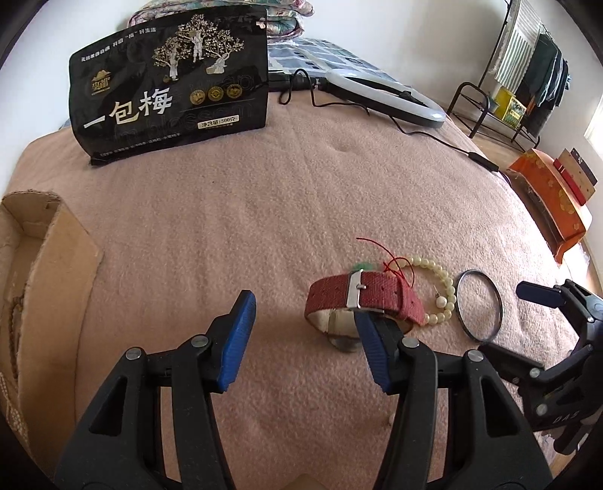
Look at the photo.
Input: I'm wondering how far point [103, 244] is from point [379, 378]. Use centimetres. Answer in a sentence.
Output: Point [103, 244] lies at a distance from point [379, 378] of about 20.8 centimetres.
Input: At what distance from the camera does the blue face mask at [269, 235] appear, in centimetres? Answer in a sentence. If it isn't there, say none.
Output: none
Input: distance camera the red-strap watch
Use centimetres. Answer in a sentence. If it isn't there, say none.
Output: The red-strap watch lies at roughly 9.5 centimetres from the camera.
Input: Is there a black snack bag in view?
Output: Yes.
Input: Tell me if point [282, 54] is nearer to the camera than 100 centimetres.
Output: Yes.
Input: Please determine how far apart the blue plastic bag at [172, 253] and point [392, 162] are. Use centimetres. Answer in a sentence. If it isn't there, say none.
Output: none
